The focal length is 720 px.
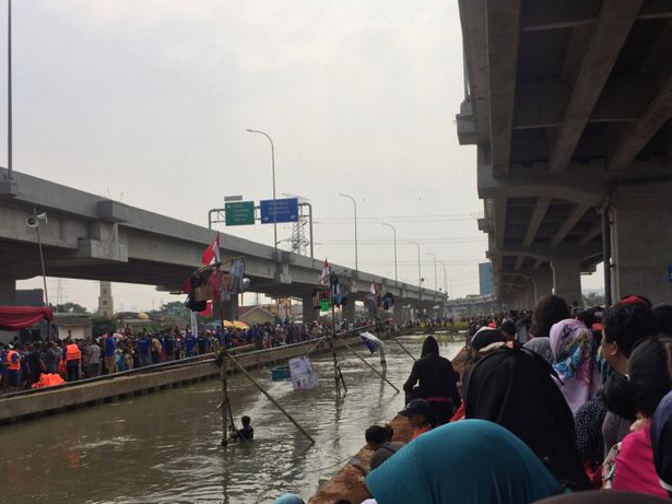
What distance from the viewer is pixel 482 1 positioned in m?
10.1

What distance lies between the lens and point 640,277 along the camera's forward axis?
67.8ft

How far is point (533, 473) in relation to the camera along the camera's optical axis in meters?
2.28

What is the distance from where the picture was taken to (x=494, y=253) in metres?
48.2

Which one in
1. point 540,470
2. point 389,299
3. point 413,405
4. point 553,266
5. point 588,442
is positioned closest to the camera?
point 540,470

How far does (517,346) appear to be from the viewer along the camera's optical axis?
3.97 m

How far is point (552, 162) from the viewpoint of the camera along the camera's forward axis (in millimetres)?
19397

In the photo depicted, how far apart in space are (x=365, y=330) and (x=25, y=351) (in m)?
31.8

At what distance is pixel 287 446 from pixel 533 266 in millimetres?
52205

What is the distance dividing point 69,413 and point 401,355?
2533 centimetres

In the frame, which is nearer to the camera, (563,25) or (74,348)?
(563,25)

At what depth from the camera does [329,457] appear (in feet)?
46.9

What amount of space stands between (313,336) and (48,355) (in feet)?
119

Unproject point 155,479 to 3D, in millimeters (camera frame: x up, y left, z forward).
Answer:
(-4087, 3239, 13093)

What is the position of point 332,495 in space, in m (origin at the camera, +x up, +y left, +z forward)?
(-2.61, 0.03, 7.76)

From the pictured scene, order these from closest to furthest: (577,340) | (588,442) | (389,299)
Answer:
(588,442)
(577,340)
(389,299)

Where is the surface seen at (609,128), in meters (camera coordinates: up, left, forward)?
(3.27, -7.24, 18.97)

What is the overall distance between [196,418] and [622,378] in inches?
739

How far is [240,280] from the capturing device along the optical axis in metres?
21.0

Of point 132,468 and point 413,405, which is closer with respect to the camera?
point 413,405

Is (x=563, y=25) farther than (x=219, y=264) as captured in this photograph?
No

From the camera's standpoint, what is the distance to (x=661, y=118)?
47.9 feet

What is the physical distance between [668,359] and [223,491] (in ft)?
33.8
